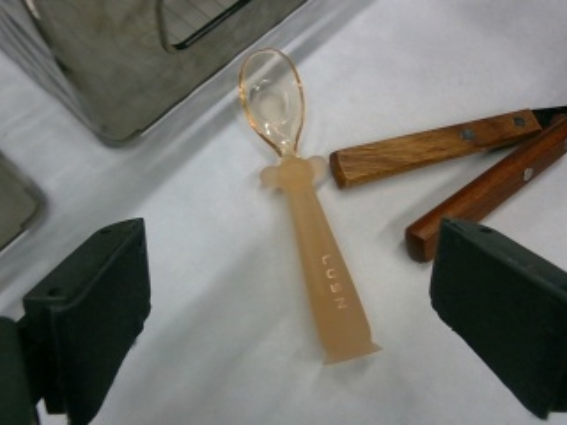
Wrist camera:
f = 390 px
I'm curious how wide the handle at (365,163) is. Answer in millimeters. It measures about 14mm.
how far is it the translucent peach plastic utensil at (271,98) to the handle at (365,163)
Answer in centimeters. I'd say 5cm.
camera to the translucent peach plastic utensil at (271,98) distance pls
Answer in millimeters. About 179mm from the camera.
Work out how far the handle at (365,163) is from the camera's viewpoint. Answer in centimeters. Around 16cm.
